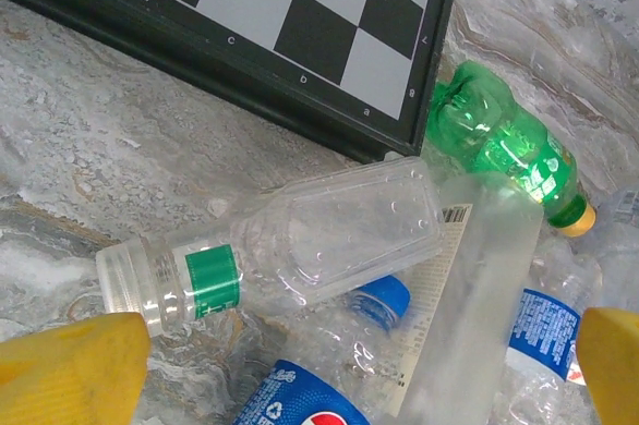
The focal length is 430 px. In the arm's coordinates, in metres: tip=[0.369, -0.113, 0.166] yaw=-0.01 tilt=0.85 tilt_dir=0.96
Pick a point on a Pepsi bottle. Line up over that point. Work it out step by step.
Pepsi bottle: at (311, 402)
Spot straight below the gripper: (227, 304)
Error right in the picture ≈ 0.036 m
Error up in the picture ≈ -0.042 m
Picture right, in the arm's axes = (cos(yaw), sin(yaw)) = (cos(-0.01), sin(-0.01)) = (1.000, -0.010)
Picture up, in the arm's axes = (-sin(yaw), cos(yaw)) = (0.010, 1.000)
Move = error right × picture right + error up × picture up = 0.036 × (1.000, -0.010) + (-0.042) × (0.010, 1.000) = (0.036, -0.042) m
Goal = tip + move = (0.369, -0.113) + (0.036, -0.042) = (0.405, -0.155) m
Length of the move = √(0.036² + (-0.042)²) = 0.055 m
Lined up before the move (within 0.02 m)? 0.055 ≥ 0.02, so no
